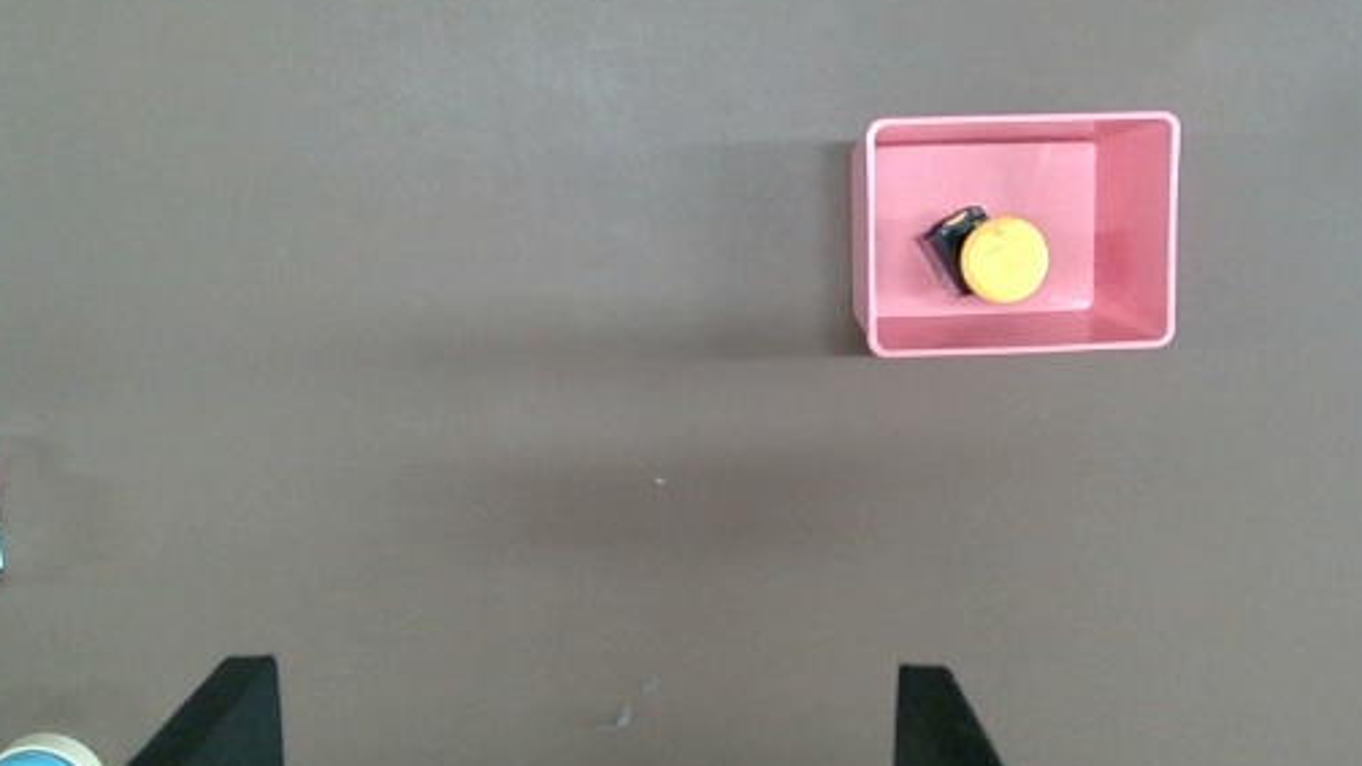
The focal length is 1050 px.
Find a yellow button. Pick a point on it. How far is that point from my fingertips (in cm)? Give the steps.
Where the fingertips would meet: at (598, 691), depth ≈ 16.4 cm
Yellow button: at (1005, 258), depth ≈ 46.9 cm
Forward = object depth - fingertip depth = 46.9 - 16.4 = 30.5 cm
Right of the fingertips ≈ 16.2 cm
Down from the fingertips ≈ -8.3 cm
Distance = sqrt(forward^2 + right^2 + down^2) = sqrt(30.5^2 + 16.2^2 + (-8.3)^2) = 35.5 cm
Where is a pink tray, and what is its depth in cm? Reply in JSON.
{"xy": [1089, 177], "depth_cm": 54.5}
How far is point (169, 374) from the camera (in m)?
0.540
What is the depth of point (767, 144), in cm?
53.9
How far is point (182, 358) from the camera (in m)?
0.540
